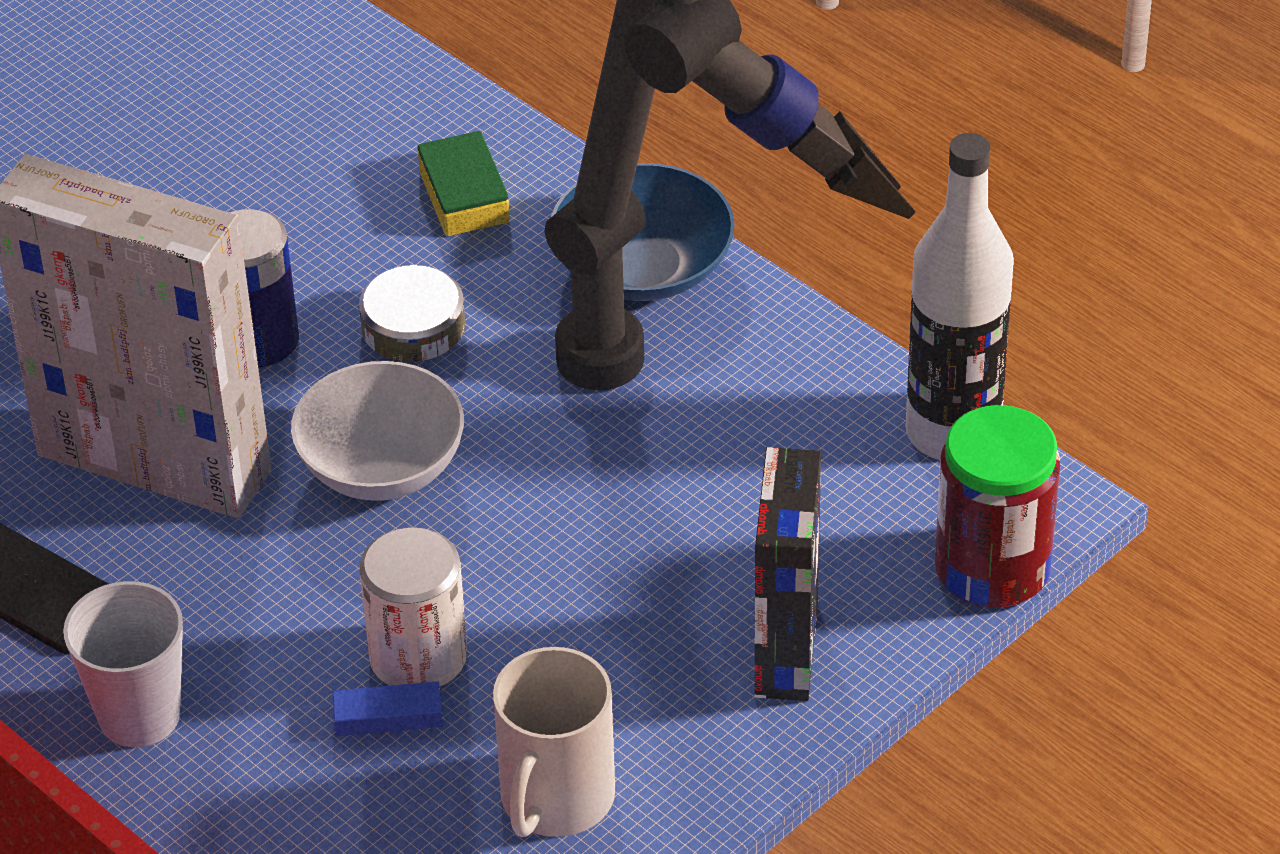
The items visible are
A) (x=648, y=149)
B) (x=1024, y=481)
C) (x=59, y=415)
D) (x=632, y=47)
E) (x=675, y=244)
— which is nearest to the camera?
(x=632, y=47)

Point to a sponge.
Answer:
[463,183]

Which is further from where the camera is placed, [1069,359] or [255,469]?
[1069,359]

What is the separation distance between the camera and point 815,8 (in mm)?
4579

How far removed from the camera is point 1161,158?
4382 millimetres

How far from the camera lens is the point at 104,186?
281.0cm

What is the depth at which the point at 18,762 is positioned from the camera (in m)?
2.600

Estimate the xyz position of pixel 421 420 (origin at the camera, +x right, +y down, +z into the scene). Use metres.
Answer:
(-0.174, -0.005, 3.003)

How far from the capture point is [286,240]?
118.12 inches

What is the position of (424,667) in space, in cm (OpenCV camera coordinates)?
(-16.0, 17.9, 280.4)

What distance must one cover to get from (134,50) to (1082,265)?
52.32 inches

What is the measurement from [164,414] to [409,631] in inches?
11.08

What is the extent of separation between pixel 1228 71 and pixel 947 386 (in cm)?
167.7

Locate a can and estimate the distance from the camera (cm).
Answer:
(412, 313), 305.7 cm

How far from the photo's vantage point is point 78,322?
2.861m

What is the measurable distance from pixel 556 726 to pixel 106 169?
753 mm

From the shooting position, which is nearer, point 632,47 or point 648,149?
point 632,47

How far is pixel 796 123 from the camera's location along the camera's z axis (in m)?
2.582

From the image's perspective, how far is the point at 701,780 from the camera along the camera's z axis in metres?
2.766
